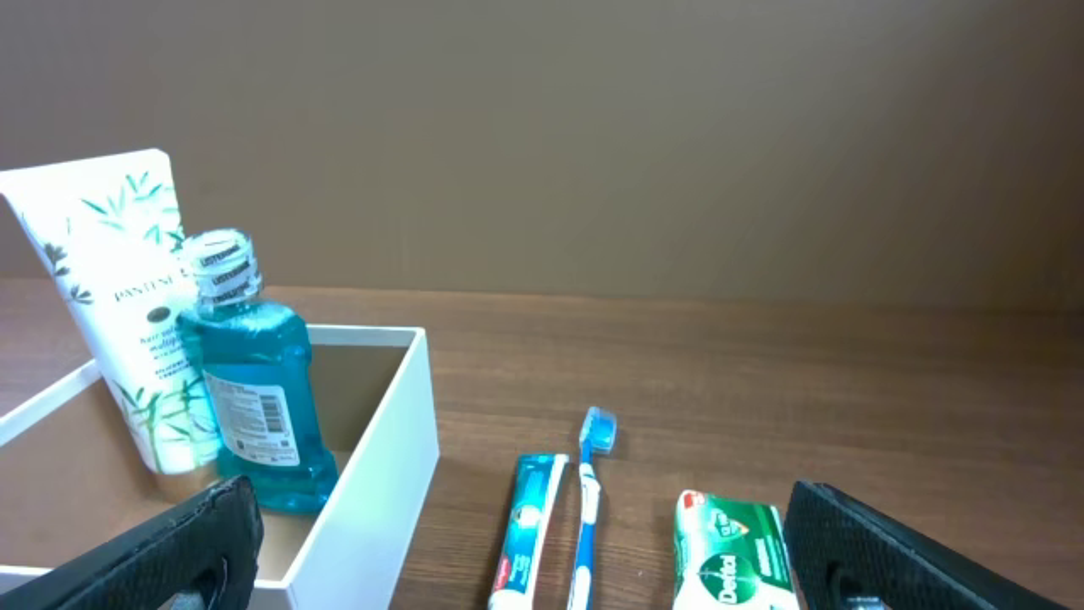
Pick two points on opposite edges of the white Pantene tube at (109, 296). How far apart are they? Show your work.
Physical size ≈ 17.4 cm
Edges: (81, 161), (143, 459)
Apparent size = √((143 − 81)² + (459 − 161)²) = 304 px
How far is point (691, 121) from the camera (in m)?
0.54
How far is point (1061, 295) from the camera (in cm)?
57.6
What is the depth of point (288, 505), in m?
0.33
